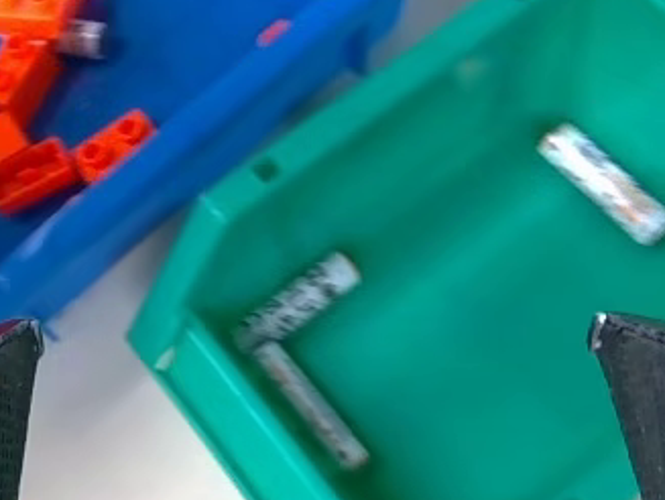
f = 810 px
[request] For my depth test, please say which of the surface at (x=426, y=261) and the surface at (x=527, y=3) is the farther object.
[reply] the surface at (x=426, y=261)
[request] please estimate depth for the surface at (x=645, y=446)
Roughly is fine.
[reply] 0.10 metres
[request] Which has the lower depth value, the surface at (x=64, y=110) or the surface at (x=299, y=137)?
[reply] the surface at (x=299, y=137)
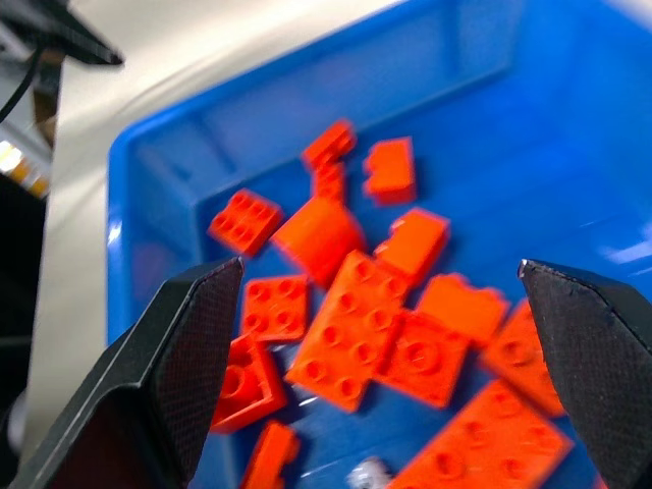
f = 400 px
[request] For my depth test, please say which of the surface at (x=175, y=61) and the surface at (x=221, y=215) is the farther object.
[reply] the surface at (x=175, y=61)
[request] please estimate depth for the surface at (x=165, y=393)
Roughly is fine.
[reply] 0.06 metres
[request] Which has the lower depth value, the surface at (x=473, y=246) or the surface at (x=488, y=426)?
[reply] the surface at (x=488, y=426)
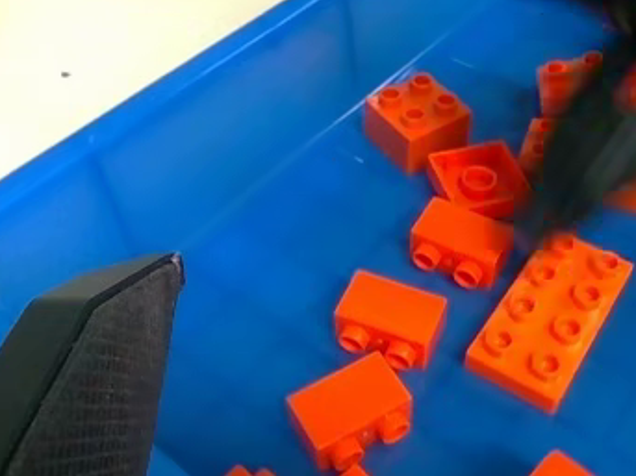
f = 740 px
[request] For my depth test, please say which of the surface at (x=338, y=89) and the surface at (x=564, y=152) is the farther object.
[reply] the surface at (x=338, y=89)
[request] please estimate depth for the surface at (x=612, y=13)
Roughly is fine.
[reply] 0.22 metres
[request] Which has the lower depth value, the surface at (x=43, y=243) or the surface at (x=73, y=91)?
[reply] the surface at (x=43, y=243)
